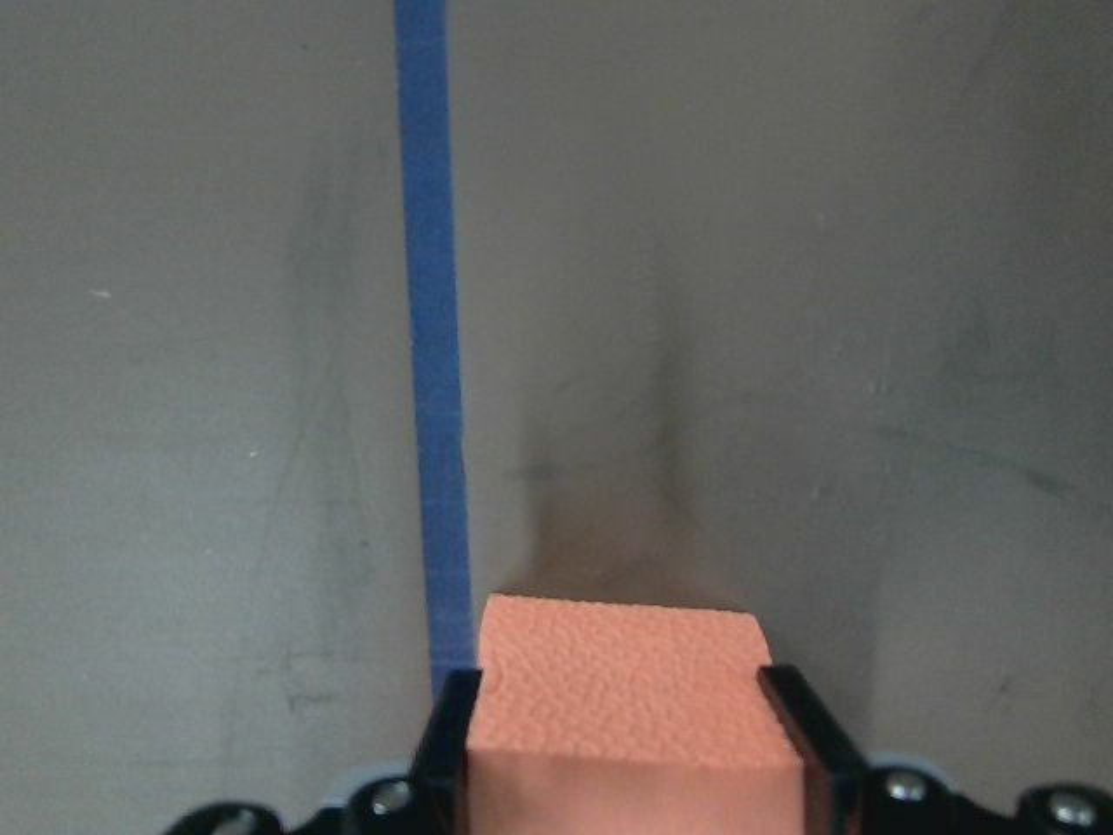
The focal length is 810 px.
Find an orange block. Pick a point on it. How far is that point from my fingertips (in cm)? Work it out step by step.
Where the fingertips would meet: pixel (619, 708), depth ≈ 16.0 cm
Orange block: pixel (623, 721), depth ≈ 13.8 cm
Forward = object depth − fingertip depth = 13.8 − 16.0 = -2.2 cm
Right of the fingertips ≈ -0.1 cm
Down from the fingertips ≈ -0.6 cm
Total distance = √(forward² + right² + down²) = √((-2.2)² + (-0.1)² + (-0.6)²) = 2.3 cm
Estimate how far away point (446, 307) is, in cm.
16.9
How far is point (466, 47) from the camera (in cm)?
16.1
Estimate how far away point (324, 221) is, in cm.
16.6
